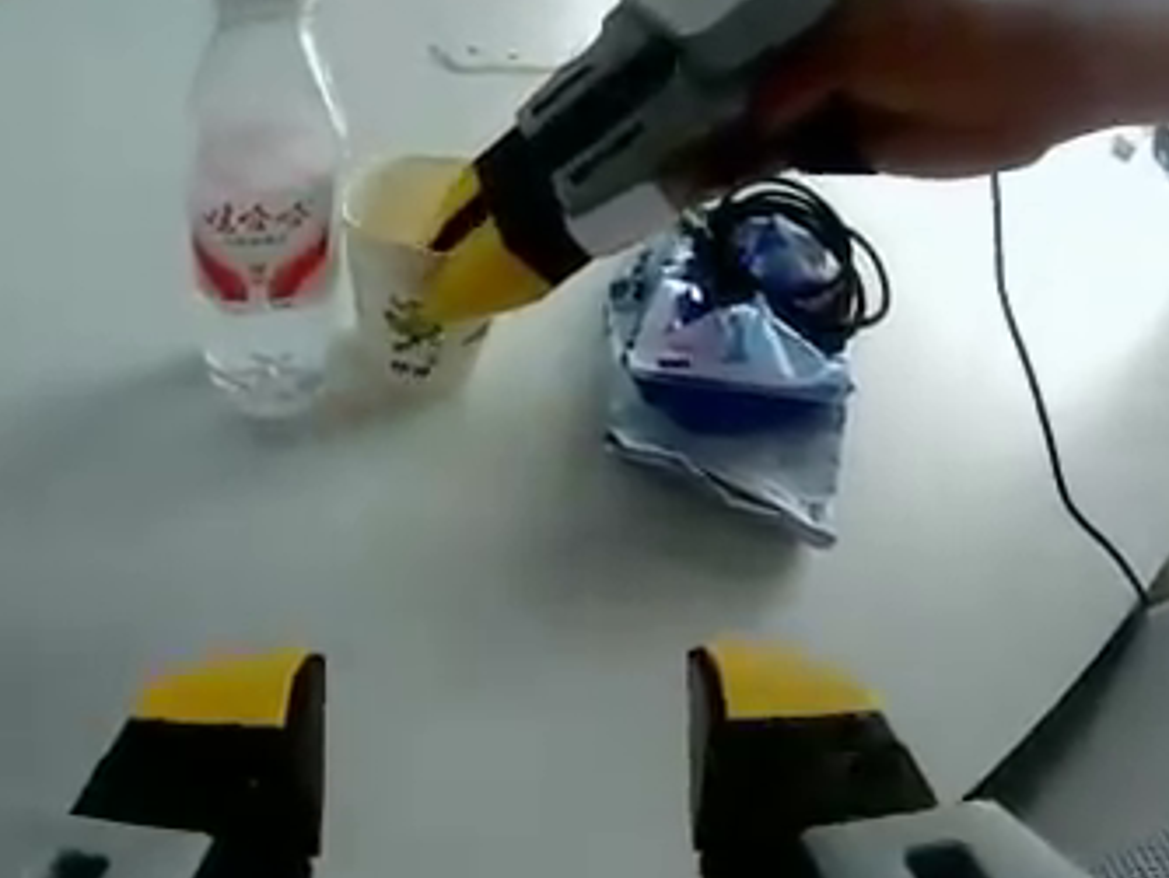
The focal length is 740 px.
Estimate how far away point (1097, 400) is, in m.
0.397
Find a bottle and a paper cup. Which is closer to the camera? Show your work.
Bottle: at (264, 110), depth ≈ 19.8 cm
Paper cup: at (411, 355), depth ≈ 28.4 cm
Comparison: 19.8 < 28.4
Closer to the camera: bottle
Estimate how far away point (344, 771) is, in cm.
18.7
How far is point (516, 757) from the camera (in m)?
0.200
